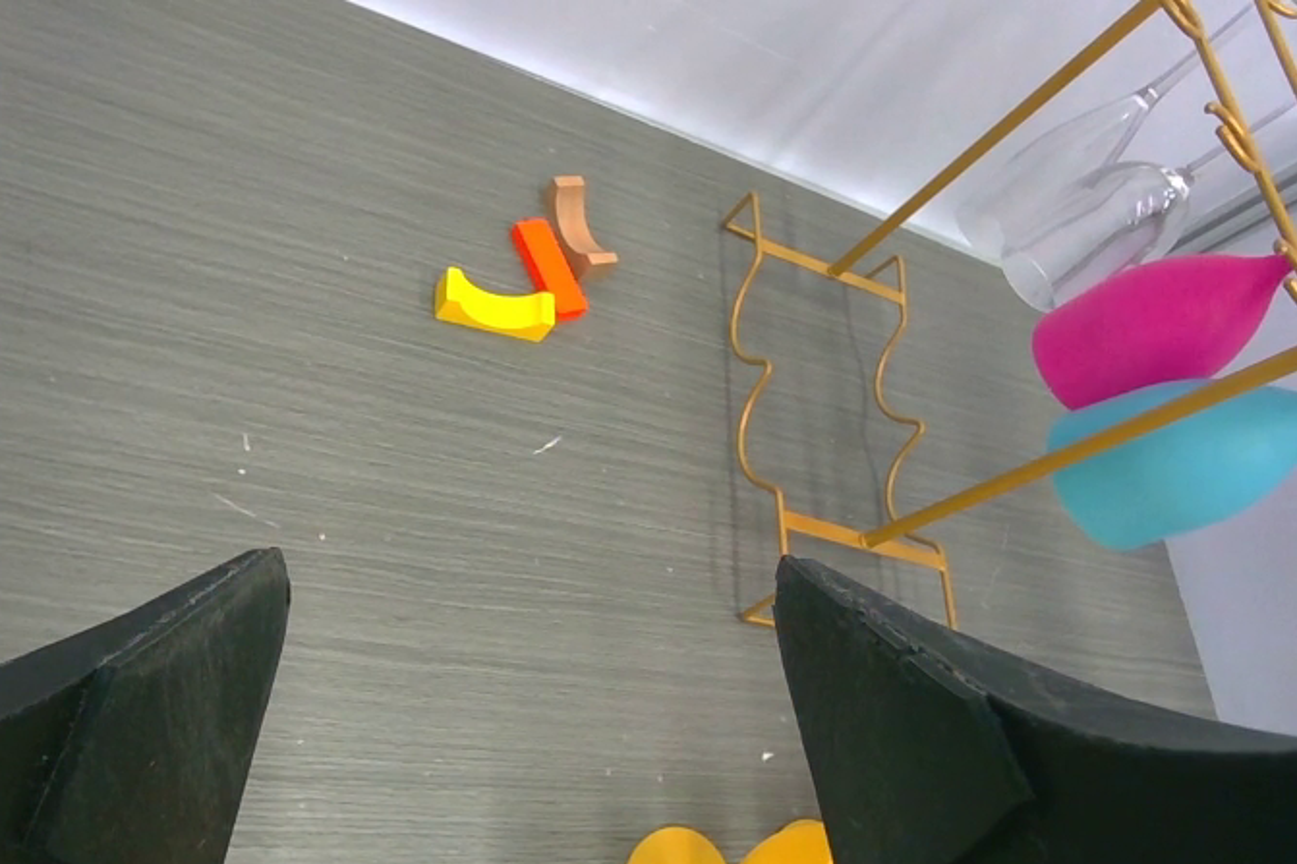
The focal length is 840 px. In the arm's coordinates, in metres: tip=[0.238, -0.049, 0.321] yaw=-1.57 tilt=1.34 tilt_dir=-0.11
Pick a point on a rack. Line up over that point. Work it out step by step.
Rack: pixel (1210, 395)
Where the gripper would land: (266, 757)
Error right in the image ≈ 0.369 m
Error up in the image ≈ 0.149 m
Image right, in the arm's axes = (cos(yaw), sin(yaw)) = (cos(-1.57), sin(-1.57)) = (0.001, -1.000)
Image up, in the arm's axes = (-sin(yaw), cos(yaw)) = (1.000, 0.001)
Move = error right × image right + error up × image up = 0.369 × (0.001, -1.000) + 0.149 × (1.000, 0.001) = (0.149, -0.369) m
Goal = tip + move = (0.238, -0.049) + (0.149, -0.369) = (0.387, -0.418) m
Length of the move = √(0.149² + (-0.369)²) = 0.398 m
Lined up before moving (within 0.02 m)? 0.398 ≥ 0.02, so no
